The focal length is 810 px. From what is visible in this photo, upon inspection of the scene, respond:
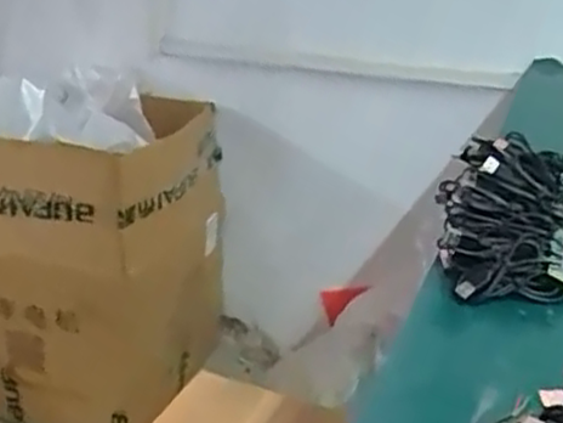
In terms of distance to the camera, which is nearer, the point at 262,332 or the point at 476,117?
the point at 476,117

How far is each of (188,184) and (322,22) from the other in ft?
1.30

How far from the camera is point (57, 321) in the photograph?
1.43 metres

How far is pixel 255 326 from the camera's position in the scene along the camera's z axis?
5.853 feet

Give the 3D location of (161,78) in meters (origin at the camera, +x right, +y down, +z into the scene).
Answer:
(-0.246, -0.273, 1.650)

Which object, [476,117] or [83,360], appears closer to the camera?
[476,117]

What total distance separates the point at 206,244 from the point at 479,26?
2.273 ft

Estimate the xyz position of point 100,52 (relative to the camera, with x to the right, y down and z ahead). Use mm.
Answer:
(-398, -347, 1752)

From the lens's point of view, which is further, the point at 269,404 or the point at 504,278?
the point at 269,404

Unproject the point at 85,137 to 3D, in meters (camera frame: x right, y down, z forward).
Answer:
(-0.348, -0.130, 1.425)

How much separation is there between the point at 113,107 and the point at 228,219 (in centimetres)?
36.3

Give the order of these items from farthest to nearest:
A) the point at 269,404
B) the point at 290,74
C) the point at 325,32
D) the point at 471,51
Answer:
the point at 290,74
the point at 325,32
the point at 471,51
the point at 269,404

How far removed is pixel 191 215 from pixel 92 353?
306 millimetres

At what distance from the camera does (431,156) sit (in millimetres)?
1343

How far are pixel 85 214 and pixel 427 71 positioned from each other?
61.4 centimetres

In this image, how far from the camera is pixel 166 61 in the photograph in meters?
1.62

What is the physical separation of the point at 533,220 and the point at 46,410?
111.1 cm

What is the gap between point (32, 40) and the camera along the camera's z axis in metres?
1.83

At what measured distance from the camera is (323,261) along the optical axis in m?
1.65

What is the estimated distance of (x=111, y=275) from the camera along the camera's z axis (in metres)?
1.34

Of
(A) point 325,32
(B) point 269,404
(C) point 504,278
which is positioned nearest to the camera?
(C) point 504,278

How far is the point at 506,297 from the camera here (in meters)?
0.66

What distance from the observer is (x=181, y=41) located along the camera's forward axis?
1.60 m
